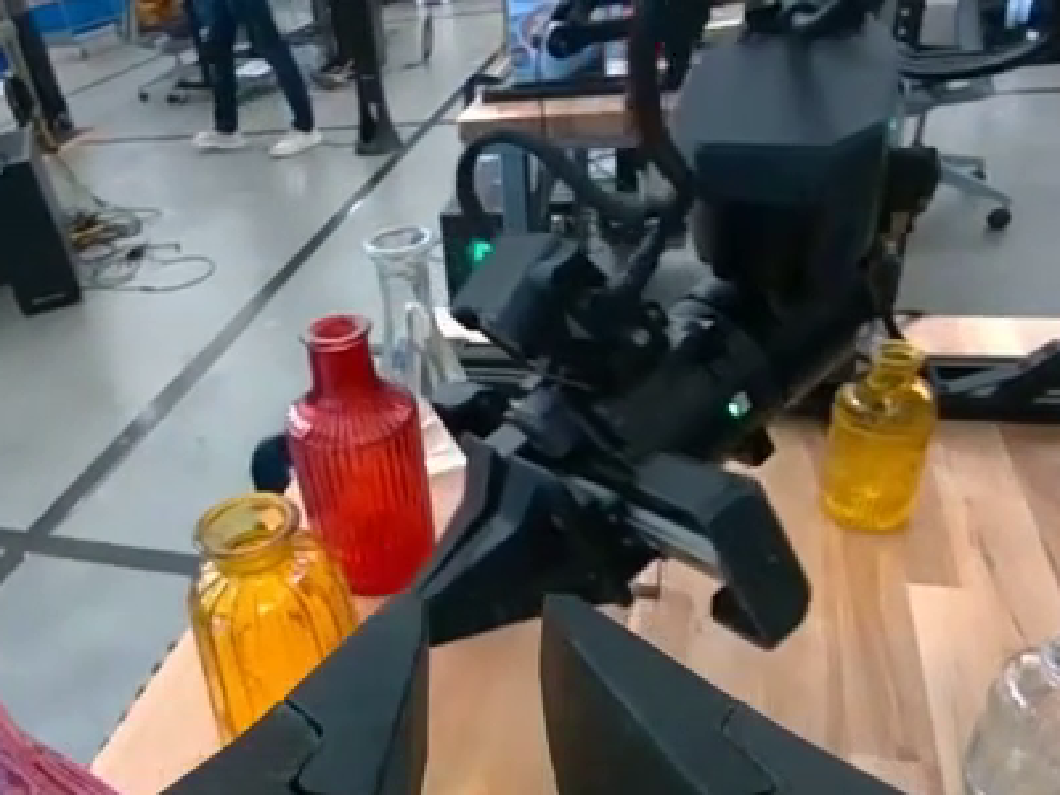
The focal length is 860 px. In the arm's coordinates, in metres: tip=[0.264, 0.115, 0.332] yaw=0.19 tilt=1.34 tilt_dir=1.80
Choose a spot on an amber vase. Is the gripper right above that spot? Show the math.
Amber vase: at (271, 610)
Where the gripper would land: below the picture
Error right in the picture: about -0.076 m
Error up in the picture: about 0.134 m
Picture right, in the arm's axes = (cos(yaw), sin(yaw)) = (cos(0.19), sin(0.19)) = (0.982, 0.189)
Picture up, in the arm's axes = (-sin(yaw), cos(yaw)) = (-0.189, 0.982)
Move = error right * picture right + error up * picture up = -0.076 * (0.982, 0.189) + 0.134 * (-0.189, 0.982) = (-0.100, 0.117) m
Target = tip + move = (0.264, 0.115) + (-0.100, 0.117) = (0.164, 0.232) m
Distance to move = sqrt((-0.100)^2 + 0.117^2) = 0.154 m
Lined up (within 0.02 m)? 0.154 >= 0.02, so no
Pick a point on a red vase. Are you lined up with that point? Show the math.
Red vase: at (353, 433)
Where the gripper would land: below the picture
Error right in the picture: about -0.054 m
Error up in the picture: about 0.237 m
Picture right, in the arm's axes = (cos(yaw), sin(yaw)) = (cos(0.19), sin(0.19)) = (0.982, 0.189)
Picture up, in the arm's axes = (-sin(yaw), cos(yaw)) = (-0.189, 0.982)
Move = error right * picture right + error up * picture up = -0.054 * (0.982, 0.189) + 0.237 * (-0.189, 0.982) = (-0.098, 0.223) m
Target = tip + move = (0.264, 0.115) + (-0.098, 0.223) = (0.166, 0.338) m
Distance to move = sqrt((-0.098)^2 + 0.223^2) = 0.244 m
Lined up (within 0.02 m)? 0.244 >= 0.02, so no
